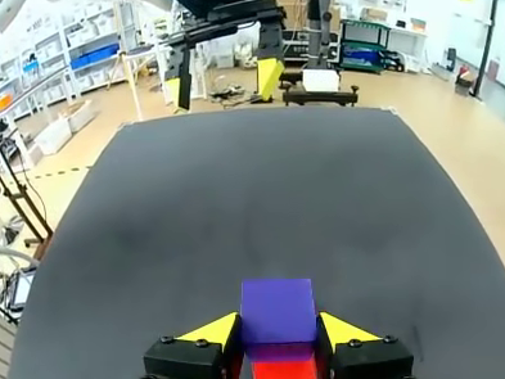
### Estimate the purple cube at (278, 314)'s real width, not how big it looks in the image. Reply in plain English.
A gripper closing on the purple cube at (278, 314) needs an opening of about 3 centimeters.

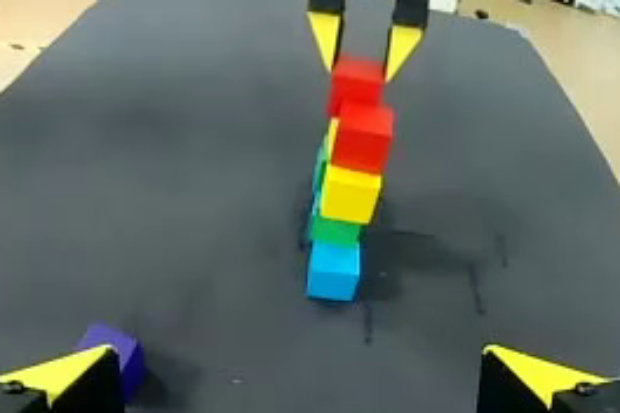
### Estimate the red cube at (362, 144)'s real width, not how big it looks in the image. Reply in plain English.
A gripper closing on the red cube at (362, 144) needs an opening of about 3 centimeters.

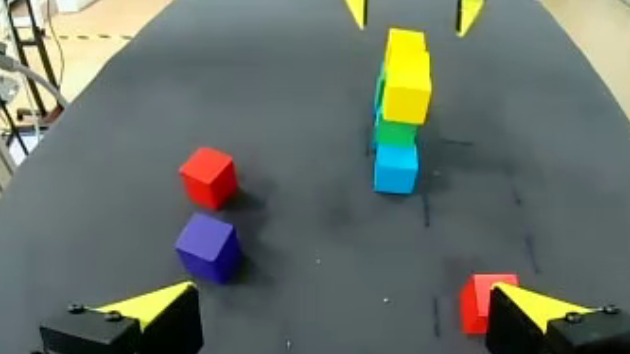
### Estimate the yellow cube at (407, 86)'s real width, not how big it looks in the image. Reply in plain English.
A gripper closing on the yellow cube at (407, 86) needs an opening of about 3 centimeters.

